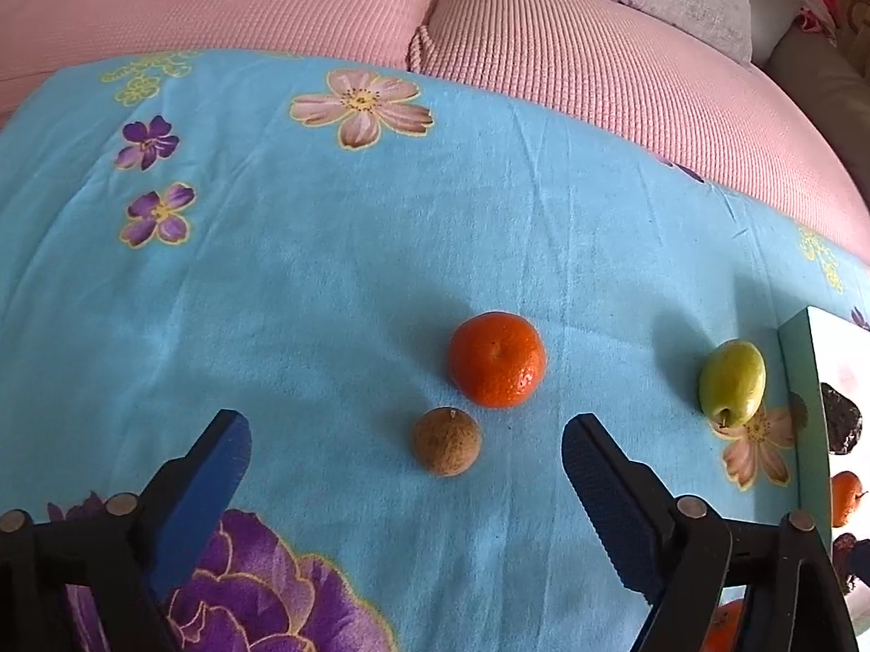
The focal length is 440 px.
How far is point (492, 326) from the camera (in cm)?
16.7
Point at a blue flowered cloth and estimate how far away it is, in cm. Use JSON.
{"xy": [181, 237], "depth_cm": 19.1}
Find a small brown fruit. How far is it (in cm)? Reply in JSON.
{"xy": [444, 438], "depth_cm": 14.8}
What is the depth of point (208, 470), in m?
0.084
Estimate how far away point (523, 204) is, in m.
0.234
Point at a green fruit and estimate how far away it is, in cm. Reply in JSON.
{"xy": [732, 381], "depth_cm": 16.8}
